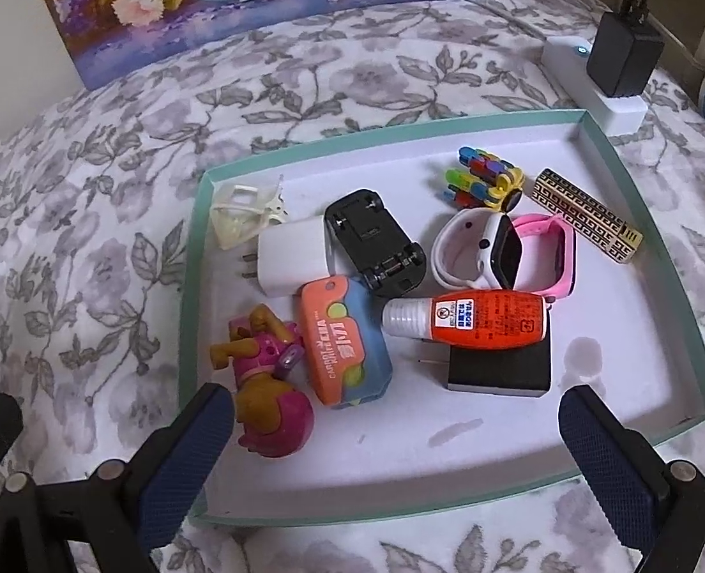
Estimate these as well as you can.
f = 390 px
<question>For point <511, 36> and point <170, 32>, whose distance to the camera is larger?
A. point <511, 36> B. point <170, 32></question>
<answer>B</answer>
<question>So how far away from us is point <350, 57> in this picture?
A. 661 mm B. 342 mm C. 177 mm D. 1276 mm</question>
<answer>B</answer>
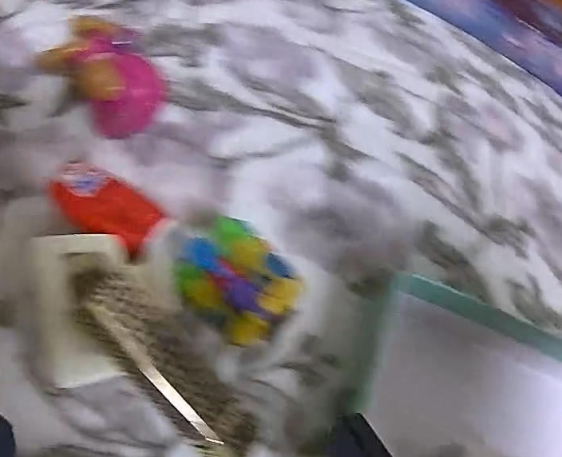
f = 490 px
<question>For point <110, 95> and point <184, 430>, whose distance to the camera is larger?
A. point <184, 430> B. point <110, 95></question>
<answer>B</answer>
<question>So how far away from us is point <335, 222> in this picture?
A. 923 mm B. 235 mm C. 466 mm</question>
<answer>B</answer>
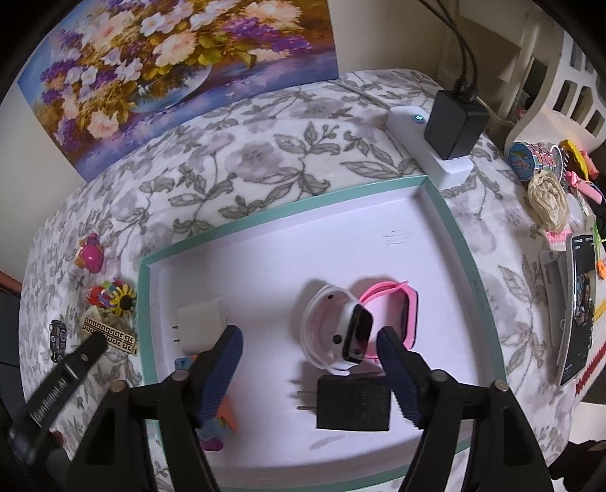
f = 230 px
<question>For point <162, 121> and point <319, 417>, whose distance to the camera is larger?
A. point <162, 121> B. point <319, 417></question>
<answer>A</answer>
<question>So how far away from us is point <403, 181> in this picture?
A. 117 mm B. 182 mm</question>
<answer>B</answer>
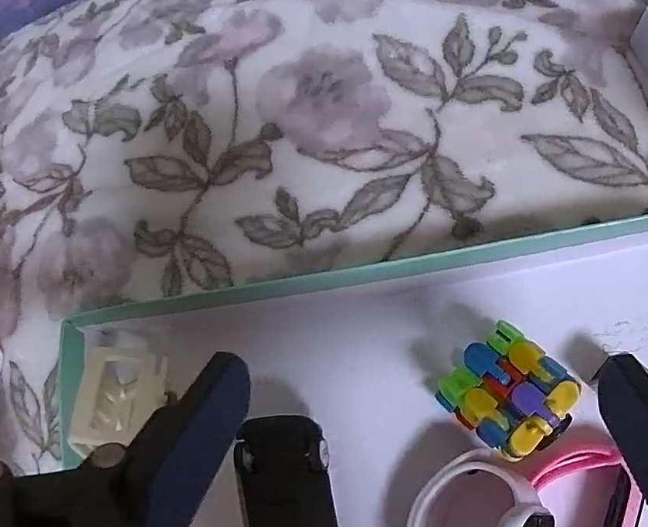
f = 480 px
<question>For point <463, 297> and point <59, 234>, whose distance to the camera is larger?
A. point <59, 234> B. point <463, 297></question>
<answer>A</answer>
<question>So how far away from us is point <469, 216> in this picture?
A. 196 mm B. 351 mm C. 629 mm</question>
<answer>A</answer>
